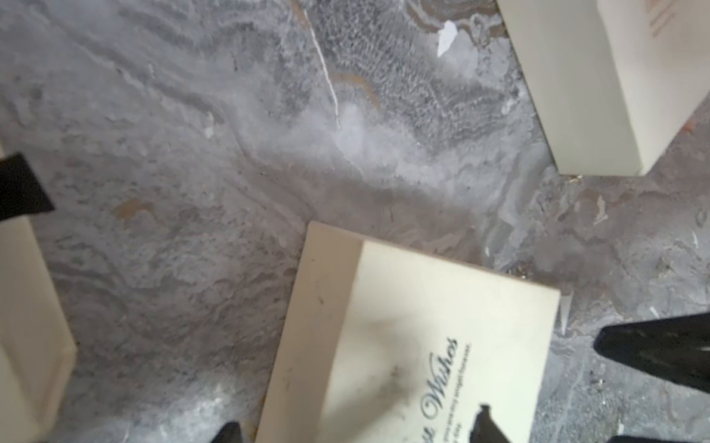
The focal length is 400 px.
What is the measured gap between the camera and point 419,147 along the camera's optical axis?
0.141m

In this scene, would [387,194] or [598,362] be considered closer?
[387,194]

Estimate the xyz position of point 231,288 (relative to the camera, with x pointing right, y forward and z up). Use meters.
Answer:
(-0.035, 0.116, -0.018)

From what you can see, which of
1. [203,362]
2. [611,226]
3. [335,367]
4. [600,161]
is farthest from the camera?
[611,226]

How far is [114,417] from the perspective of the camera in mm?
107

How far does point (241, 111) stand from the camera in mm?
111

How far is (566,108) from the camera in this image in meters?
0.153

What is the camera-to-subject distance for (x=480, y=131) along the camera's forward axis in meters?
0.153

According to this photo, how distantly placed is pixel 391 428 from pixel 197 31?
10.8 centimetres

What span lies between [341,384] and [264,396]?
4.1 centimetres

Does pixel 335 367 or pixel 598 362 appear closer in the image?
pixel 335 367

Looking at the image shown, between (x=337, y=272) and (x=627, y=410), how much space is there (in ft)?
0.723

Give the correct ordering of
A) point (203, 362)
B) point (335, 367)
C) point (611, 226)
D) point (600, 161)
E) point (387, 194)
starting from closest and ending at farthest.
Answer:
point (335, 367) < point (203, 362) < point (387, 194) < point (600, 161) < point (611, 226)

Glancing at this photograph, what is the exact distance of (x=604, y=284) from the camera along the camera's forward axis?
0.668 feet

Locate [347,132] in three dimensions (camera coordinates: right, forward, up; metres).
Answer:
(-0.002, 0.127, 0.027)

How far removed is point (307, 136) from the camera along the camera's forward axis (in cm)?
12.1

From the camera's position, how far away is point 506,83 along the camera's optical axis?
15.6 centimetres

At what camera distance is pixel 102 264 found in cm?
10.1

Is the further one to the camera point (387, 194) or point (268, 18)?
point (387, 194)

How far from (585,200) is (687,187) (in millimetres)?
96

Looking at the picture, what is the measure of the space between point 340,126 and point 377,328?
6.0cm

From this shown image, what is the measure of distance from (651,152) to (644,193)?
0.080m

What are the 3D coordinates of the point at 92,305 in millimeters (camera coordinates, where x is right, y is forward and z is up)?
(-65, 101, -19)
